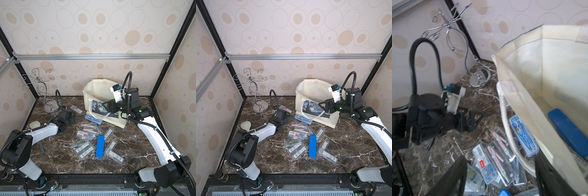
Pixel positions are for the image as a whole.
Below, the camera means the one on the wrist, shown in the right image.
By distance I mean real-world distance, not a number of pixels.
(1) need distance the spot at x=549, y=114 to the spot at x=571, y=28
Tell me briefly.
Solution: I get 10.2 inches.
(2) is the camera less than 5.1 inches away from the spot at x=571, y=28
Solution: no
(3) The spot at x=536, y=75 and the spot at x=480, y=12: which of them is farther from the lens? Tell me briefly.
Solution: The spot at x=480, y=12 is further away.
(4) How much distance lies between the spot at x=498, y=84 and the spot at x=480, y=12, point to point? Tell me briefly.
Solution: Close to 19.9 inches.
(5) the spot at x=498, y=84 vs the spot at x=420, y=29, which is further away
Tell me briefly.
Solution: The spot at x=420, y=29 sits farther back.
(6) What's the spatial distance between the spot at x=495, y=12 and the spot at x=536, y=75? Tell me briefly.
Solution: I'd say 14.1 inches.
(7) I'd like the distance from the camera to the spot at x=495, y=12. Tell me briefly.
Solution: Somewhere near 19.9 inches.
